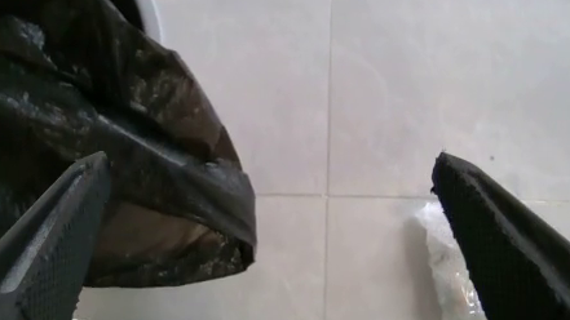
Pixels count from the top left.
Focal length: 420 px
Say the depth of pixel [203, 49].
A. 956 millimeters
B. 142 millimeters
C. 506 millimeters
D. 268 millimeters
C

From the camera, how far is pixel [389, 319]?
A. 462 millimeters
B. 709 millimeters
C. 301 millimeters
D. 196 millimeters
A

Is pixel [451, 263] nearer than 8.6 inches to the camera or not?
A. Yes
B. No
B

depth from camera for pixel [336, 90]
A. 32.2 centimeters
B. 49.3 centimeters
B

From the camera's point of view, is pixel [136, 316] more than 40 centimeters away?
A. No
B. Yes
B

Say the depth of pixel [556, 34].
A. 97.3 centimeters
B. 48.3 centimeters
B

